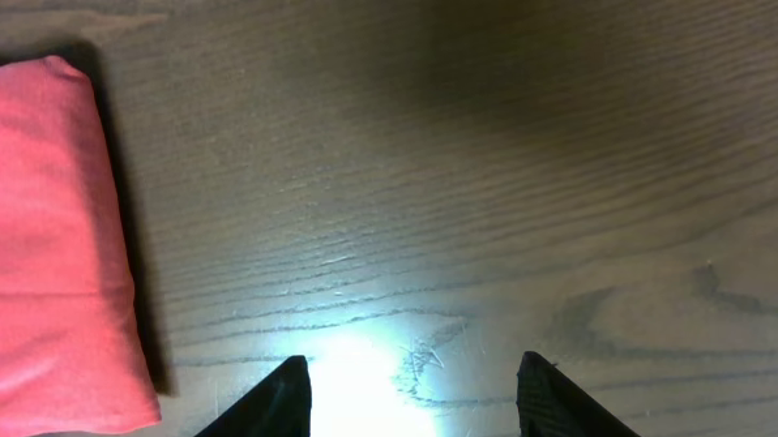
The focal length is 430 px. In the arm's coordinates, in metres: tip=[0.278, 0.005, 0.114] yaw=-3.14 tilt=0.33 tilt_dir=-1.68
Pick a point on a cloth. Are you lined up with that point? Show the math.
Cloth: pixel (73, 384)
Spot straight below the gripper: (403, 276)
Offset right in the picture ≈ -0.160 m
Offset up in the picture ≈ -0.051 m
Picture right, in the arm's axes = (cos(yaw), sin(yaw)) = (cos(-3.14), sin(-3.14)) = (-1.000, -0.002)
Picture up, in the arm's axes = (-sin(yaw), cos(yaw)) = (0.002, -1.000)
Move = offset right × picture right + offset up × picture up = -0.160 × (-1.000, -0.002) + (-0.051) × (0.002, -1.000) = (0.160, 0.051) m
New position = tip + move = (0.278, 0.005) + (0.160, 0.051) = (0.438, 0.056) m
Distance to move = √(0.160² + 0.051²) = 0.168 m
Lined up (within 0.02 m)? 0.168 ≥ 0.02, so no
